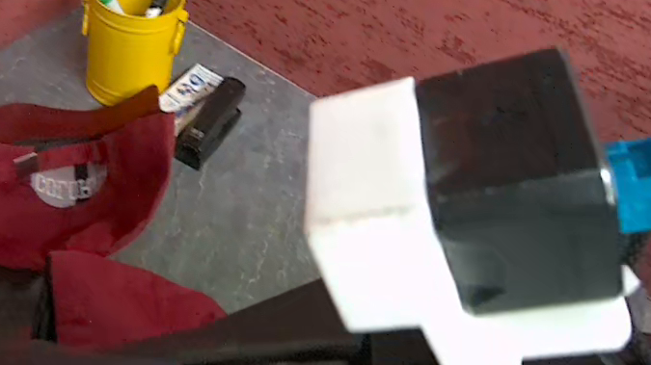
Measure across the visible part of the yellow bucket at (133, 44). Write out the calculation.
Actual span: about 9.9 cm
Edges: (87, 35), (184, 35)
Apparent span = 184 - 87 = 97 px
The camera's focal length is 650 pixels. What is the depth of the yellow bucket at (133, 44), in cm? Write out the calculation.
Depth = focal length * actual span / apparent span = 650 * 9.9 / 97 = 66.3 cm
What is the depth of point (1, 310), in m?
0.512
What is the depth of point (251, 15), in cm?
87.5
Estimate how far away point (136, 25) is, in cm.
64.2
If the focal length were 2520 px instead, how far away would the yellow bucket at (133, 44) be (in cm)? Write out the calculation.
Depth = focal length * actual span / apparent span = 2520 * 9.9 / 97 = 257.2 cm
